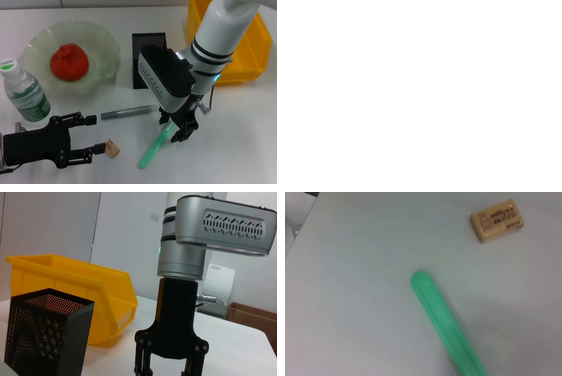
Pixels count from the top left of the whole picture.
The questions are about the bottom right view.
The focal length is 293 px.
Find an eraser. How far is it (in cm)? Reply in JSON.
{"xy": [495, 219], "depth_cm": 20.9}
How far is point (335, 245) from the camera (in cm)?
22.1
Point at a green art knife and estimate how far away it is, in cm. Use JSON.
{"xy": [445, 323], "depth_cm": 19.8}
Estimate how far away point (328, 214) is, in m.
0.227
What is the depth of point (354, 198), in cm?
23.0
